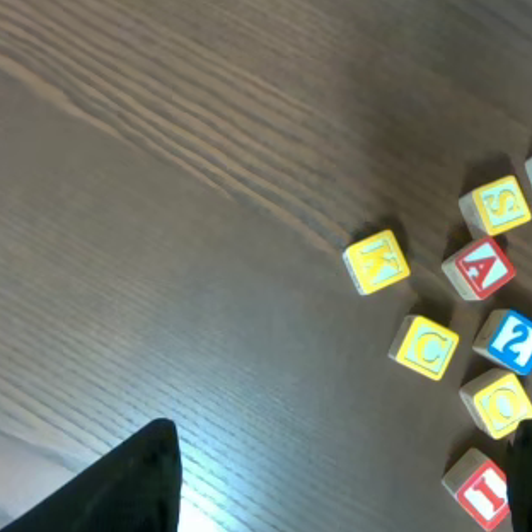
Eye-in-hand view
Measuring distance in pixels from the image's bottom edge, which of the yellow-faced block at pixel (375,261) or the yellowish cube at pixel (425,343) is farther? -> The yellow-faced block
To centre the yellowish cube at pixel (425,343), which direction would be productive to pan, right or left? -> Right
